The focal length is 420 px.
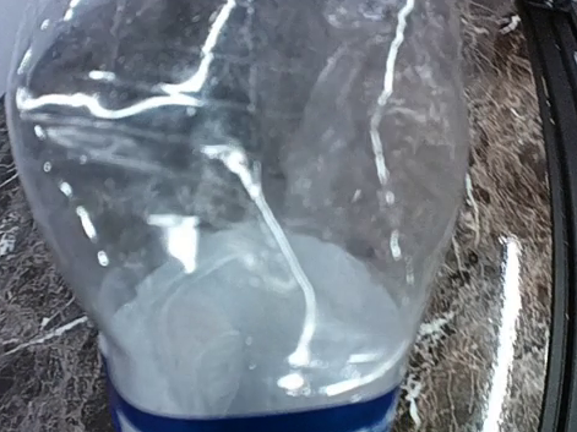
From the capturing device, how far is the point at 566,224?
0.27 m

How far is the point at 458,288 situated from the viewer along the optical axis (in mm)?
262

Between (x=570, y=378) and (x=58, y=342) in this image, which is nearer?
(x=570, y=378)

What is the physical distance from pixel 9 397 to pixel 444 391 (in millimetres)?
309

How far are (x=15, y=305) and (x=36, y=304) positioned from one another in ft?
0.08

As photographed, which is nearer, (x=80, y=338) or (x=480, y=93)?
(x=80, y=338)

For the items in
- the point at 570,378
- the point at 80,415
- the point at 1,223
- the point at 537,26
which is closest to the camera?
the point at 570,378

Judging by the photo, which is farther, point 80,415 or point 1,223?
point 1,223

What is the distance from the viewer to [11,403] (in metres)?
0.25

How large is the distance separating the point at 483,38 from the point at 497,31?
0.094 feet

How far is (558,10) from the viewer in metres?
0.43

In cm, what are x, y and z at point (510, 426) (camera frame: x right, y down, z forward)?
(13.4, 12.4, 20.6)

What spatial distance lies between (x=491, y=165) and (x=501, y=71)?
0.439ft

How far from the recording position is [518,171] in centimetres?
30.6

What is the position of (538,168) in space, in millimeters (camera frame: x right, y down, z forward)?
(207, -37, 305)

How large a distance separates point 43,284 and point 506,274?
35.9 centimetres

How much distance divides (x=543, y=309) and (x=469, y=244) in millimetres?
70

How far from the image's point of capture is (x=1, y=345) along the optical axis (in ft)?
0.92

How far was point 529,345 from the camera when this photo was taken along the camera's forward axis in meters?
0.23

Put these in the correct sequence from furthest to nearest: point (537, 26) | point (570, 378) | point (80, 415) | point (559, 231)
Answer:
point (537, 26)
point (559, 231)
point (80, 415)
point (570, 378)

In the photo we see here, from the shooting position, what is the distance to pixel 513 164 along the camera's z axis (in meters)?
0.31

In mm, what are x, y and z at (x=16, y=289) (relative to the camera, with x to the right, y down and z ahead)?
(-236, 67, 310)

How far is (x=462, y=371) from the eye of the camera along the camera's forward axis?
0.759 feet
